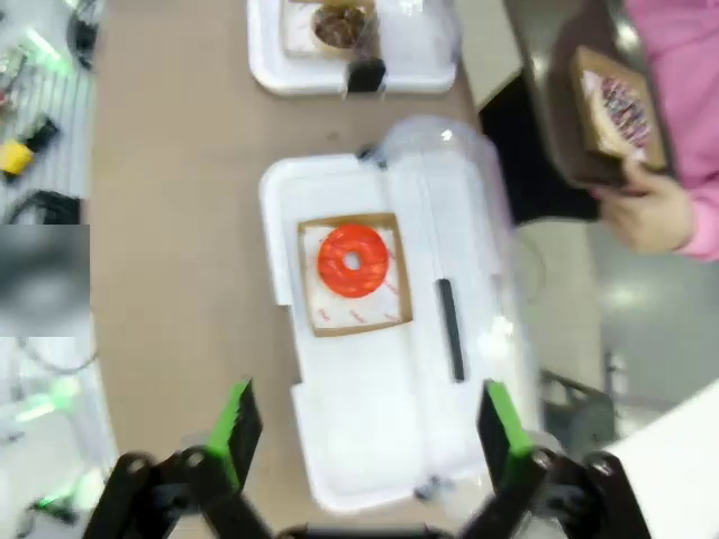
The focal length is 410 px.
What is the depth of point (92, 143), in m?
0.462
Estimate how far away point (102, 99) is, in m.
0.467
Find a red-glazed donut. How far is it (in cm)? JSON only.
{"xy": [361, 240], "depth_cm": 49.3}
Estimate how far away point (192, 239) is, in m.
0.487
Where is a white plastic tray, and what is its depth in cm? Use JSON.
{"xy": [285, 75], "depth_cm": 51.1}
